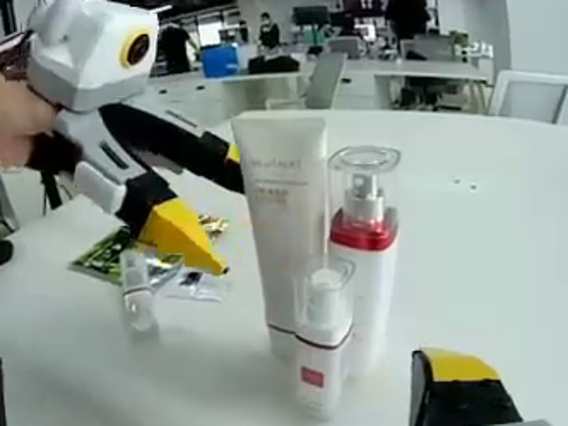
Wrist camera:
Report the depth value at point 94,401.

9.2 in

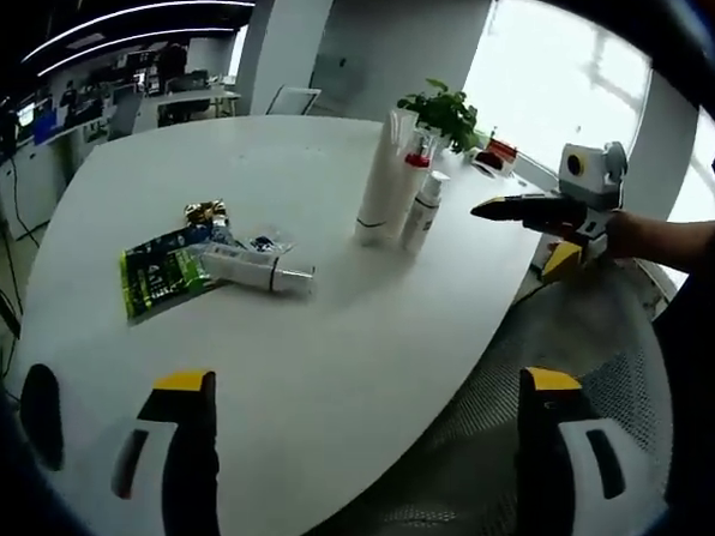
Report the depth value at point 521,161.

74.6 in

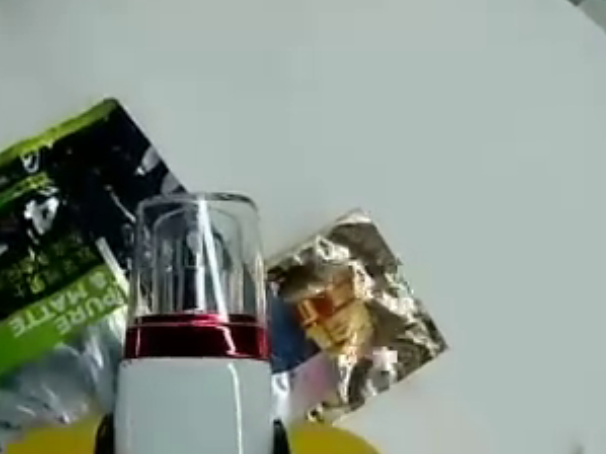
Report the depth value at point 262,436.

3.5 in

